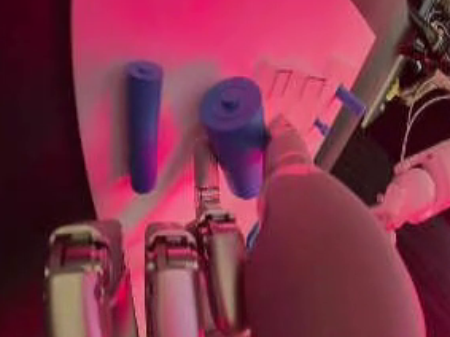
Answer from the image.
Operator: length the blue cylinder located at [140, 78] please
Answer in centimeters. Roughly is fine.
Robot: 5
